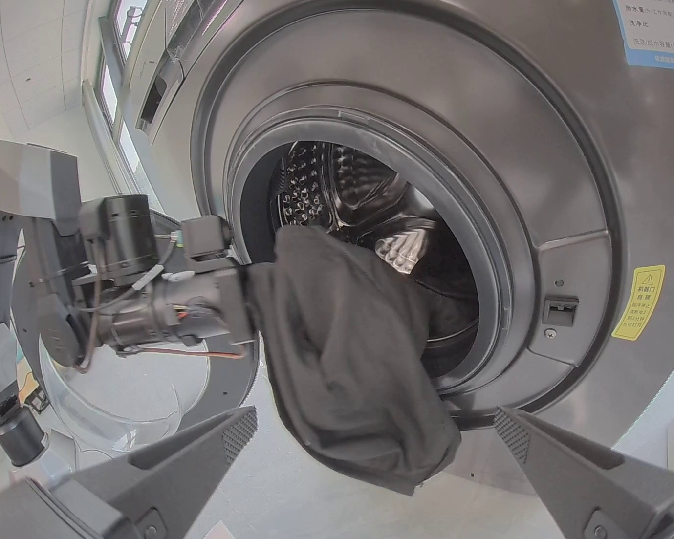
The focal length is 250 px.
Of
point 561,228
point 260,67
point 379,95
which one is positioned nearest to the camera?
point 561,228

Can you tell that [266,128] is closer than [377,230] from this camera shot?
Yes

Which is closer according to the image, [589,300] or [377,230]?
[589,300]

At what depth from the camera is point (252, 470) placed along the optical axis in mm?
546

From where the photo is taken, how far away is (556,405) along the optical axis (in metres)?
0.150

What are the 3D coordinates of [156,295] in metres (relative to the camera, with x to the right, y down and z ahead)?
(-0.145, 0.019, 0.182)

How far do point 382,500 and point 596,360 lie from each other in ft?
1.654

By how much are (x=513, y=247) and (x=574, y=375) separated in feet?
0.384

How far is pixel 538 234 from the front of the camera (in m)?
0.112

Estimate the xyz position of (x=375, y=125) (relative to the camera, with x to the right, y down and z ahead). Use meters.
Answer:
(0.020, -0.085, 0.136)

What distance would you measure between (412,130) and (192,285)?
0.188 metres

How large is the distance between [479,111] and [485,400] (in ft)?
0.840

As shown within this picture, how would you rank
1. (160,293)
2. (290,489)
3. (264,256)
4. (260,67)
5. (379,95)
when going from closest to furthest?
1. (379,95)
2. (260,67)
3. (160,293)
4. (264,256)
5. (290,489)

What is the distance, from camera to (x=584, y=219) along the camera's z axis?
0.292ft

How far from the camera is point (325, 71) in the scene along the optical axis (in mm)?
133

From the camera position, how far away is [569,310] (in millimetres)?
116

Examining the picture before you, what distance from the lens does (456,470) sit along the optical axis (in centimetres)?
35.7

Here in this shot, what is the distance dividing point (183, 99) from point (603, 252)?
1.207ft

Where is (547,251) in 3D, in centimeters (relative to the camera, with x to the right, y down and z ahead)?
(11.6, -1.2, 11.3)

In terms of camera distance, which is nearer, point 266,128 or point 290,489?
point 266,128

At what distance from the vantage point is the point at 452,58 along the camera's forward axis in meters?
0.090

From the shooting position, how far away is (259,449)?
59.9 cm

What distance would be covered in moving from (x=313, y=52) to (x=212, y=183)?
206 millimetres
